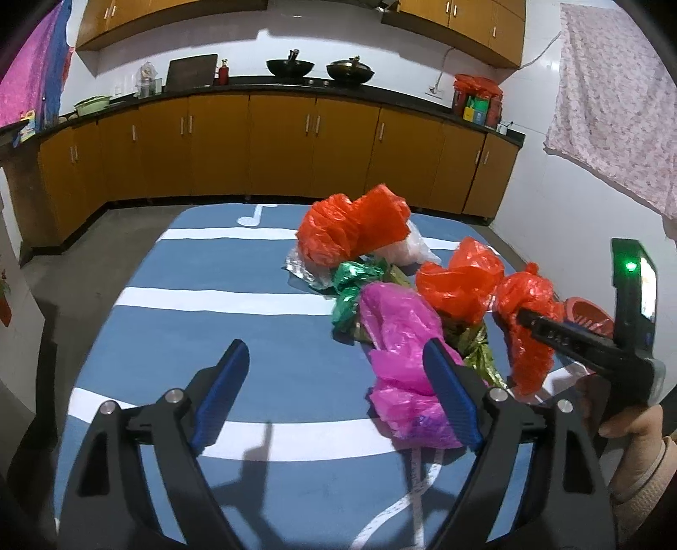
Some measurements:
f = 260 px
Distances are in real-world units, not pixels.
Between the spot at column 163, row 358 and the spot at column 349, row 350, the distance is 15.9 centimetres.
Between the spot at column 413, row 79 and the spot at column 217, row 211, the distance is 205.7 centimetres.
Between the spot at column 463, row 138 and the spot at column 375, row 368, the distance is 179.7 centimetres.
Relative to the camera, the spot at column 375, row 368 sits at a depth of 15.6 centimetres.
